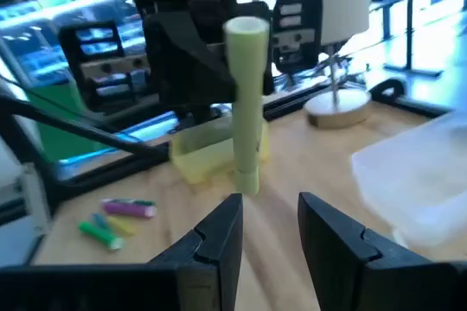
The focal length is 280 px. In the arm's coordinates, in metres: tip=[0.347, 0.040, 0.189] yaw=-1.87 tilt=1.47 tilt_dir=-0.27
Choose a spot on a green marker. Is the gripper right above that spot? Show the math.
Green marker: pixel (104, 236)
Going straight down, the gripper lands: below the image
Error right in the image ≈ -0.299 m
Error up in the image ≈ 0.245 m
Image right, in the arm's axes = (cos(yaw), sin(yaw)) = (cos(-1.87), sin(-1.87)) = (-0.295, -0.956)
Image up, in the arm's axes = (-sin(yaw), cos(yaw)) = (0.956, -0.295)
Move = error right × image right + error up × image up = -0.299 × (-0.295, -0.956) + 0.245 × (0.956, -0.295) = (0.322, 0.214) m
Goal = tip + move = (0.347, 0.040) + (0.322, 0.214) = (0.669, 0.254) m
Distance to move = √(0.322² + 0.214²) = 0.387 m
Lined up (within 0.02 m)? 0.387 ≥ 0.02, so no
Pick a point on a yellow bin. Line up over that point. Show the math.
Yellow bin: pixel (200, 158)
Going straight down, the gripper lands: below the image
Error right in the image ≈ -0.141 m
Error up in the image ≈ 0.361 m
Image right, in the arm's axes = (cos(yaw), sin(yaw)) = (cos(-1.87), sin(-1.87)) = (-0.295, -0.956)
Image up, in the arm's axes = (-sin(yaw), cos(yaw)) = (0.956, -0.295)
Move = error right × image right + error up × image up = -0.141 × (-0.295, -0.956) + 0.361 × (0.956, -0.295) = (0.387, 0.028) m
Goal = tip + move = (0.347, 0.040) + (0.387, 0.028) = (0.734, 0.068) m
Distance to move = √(0.387² + 0.028²) = 0.388 m
Lined up before the move (within 0.02 m)? 0.388 ≥ 0.02, so no
